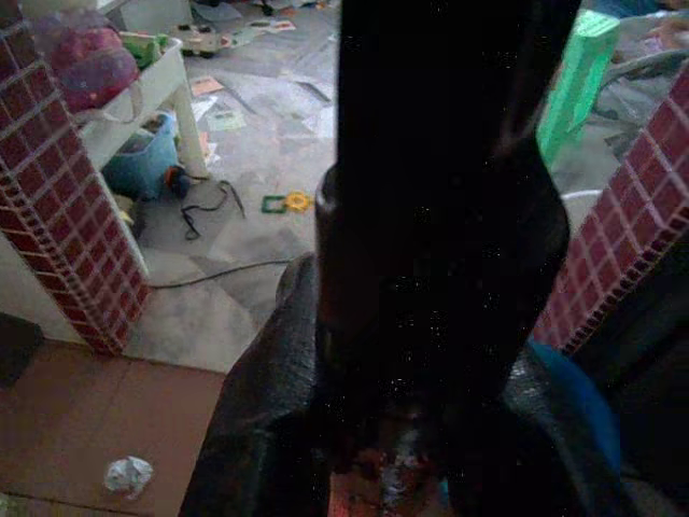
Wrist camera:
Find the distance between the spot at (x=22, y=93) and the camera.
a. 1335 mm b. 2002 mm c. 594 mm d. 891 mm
c
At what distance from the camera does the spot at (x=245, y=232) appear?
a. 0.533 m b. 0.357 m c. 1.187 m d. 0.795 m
c
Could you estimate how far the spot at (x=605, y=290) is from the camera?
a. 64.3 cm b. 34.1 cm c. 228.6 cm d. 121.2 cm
a
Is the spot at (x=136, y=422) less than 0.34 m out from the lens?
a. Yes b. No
b
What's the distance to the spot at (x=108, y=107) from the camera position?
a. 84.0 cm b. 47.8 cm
a
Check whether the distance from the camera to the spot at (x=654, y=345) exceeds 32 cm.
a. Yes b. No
a
